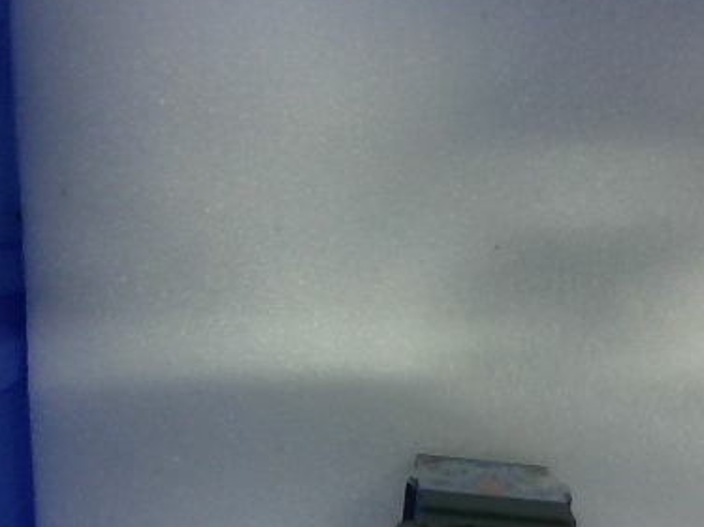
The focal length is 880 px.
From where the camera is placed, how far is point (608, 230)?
207mm

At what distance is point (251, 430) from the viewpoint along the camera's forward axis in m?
0.212

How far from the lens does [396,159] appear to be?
0.680ft

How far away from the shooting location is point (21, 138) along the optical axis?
0.208 meters

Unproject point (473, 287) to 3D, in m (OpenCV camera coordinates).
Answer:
(0.029, 0.006, 0.209)

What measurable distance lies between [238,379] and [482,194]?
0.073 m

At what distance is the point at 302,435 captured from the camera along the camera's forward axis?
8.36 inches

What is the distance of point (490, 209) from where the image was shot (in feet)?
0.680

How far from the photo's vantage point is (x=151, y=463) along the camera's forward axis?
0.213m

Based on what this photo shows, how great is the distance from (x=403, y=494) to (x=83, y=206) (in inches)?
4.03

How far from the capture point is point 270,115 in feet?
0.680

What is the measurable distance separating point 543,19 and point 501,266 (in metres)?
0.058

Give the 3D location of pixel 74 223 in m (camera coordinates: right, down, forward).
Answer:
(-0.064, -0.009, 0.209)

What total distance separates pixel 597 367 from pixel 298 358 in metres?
0.073

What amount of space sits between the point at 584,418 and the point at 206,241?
0.330 ft

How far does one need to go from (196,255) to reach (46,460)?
61mm

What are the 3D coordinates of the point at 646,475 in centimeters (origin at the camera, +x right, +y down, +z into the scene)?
(7.3, 5.2, 21.0)

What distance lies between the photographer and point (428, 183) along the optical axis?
0.207 metres
